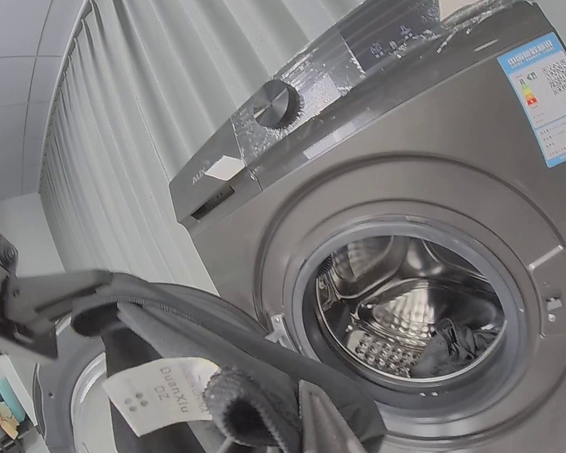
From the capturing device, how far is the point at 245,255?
0.429 metres

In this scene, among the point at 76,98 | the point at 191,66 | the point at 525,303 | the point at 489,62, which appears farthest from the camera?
the point at 76,98

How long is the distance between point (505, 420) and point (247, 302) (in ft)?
1.457

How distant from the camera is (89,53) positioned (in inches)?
61.82

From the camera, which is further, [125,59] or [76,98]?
[76,98]

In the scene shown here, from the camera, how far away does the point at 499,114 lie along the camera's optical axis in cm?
19.6

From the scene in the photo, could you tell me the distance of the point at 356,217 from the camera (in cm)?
31.9

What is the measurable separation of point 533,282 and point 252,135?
376 millimetres

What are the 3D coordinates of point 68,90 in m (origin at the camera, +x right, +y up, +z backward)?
(-1.916, 1.246, -1.897)

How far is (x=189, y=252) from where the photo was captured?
52.42 inches

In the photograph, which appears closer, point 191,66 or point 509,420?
point 509,420

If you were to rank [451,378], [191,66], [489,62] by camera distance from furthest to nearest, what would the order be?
[191,66] → [451,378] → [489,62]

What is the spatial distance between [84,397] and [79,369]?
42mm

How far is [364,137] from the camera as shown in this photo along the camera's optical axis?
0.275m

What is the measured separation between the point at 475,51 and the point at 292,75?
7.83 inches

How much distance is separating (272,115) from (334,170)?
9.8 cm

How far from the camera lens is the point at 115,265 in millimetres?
1948

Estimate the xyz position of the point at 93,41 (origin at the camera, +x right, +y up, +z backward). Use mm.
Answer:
(-1378, 1371, -1507)

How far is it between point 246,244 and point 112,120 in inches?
65.62

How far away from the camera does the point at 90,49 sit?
5.084 ft

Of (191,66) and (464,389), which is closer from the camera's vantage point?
(464,389)

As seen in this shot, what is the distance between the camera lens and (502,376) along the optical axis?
0.243m

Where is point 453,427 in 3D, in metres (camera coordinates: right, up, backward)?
(0.254, -0.295, -0.294)
